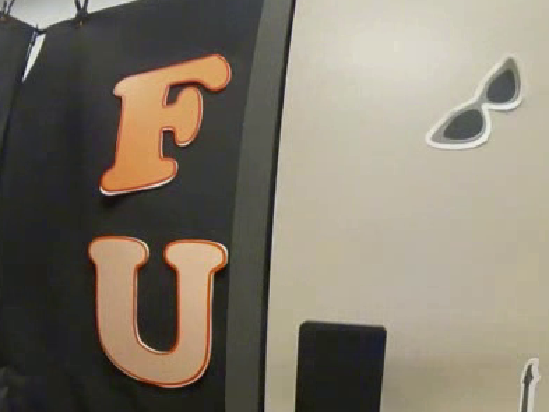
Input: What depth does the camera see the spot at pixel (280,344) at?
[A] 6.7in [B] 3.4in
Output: [A] 6.7in
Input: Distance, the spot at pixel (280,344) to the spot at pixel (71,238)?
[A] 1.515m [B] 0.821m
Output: [B] 0.821m
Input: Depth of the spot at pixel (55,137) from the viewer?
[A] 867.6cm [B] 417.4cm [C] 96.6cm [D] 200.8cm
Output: [C] 96.6cm
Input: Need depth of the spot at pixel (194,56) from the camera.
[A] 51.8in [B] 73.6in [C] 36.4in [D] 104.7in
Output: [C] 36.4in
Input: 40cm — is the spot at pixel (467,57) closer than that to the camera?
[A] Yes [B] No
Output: [A] Yes
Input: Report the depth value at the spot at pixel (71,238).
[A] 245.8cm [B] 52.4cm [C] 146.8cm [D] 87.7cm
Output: [D] 87.7cm
